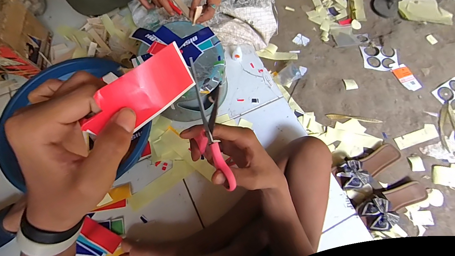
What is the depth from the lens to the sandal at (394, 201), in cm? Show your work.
Opposite edges: (366, 226), (418, 182)
Actual span parallel to the image plane ≈ 21.2 cm
Apparent span = √((418 - 366)² + (226 - 182)²) = 68 px
Focal length ≈ 220 px
Depth = focal length · actual span / apparent span = 220 · 21.2 / 68 = 68.6 cm
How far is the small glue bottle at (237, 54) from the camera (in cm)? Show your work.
Opposite edges: (239, 45), (239, 61)
Actual span parallel to the image plane ≈ 5.2 cm
Apparent span = 61 - 45 = 16 px
Depth = focal length · actual span / apparent span = 220 · 5.2 / 16 = 71.5 cm
